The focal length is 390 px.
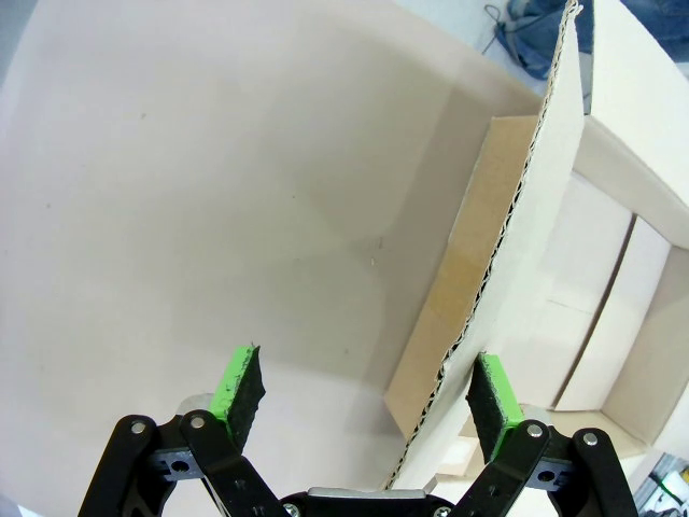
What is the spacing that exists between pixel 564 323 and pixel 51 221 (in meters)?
0.465

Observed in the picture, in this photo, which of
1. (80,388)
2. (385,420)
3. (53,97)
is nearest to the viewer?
(53,97)

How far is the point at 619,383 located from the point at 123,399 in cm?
55.9

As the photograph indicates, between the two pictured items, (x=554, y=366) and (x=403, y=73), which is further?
(x=554, y=366)

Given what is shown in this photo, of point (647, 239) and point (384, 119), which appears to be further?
point (647, 239)

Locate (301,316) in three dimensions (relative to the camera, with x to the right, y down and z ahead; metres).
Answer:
(-0.032, 0.039, 0.287)

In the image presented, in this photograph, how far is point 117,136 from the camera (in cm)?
22.1

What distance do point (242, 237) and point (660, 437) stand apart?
20.01 inches

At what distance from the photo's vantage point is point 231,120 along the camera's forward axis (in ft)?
0.783

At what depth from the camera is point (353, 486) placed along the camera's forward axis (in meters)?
0.350

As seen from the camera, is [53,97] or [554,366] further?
[554,366]

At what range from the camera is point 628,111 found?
190mm

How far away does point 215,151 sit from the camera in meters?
0.242

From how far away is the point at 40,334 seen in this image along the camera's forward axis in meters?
0.237

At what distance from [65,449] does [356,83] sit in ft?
1.309

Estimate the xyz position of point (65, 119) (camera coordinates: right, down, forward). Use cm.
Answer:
(-19.3, -10.0, 20.7)

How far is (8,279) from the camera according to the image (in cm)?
22.0

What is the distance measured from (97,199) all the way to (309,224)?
0.152 meters

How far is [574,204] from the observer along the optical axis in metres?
0.319

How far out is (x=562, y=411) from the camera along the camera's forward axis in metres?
0.395

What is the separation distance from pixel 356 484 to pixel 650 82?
0.438m

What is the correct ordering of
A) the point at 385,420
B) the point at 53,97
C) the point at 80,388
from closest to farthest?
the point at 53,97, the point at 80,388, the point at 385,420

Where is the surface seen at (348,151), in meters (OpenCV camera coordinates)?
(0.002, -0.078, 0.264)
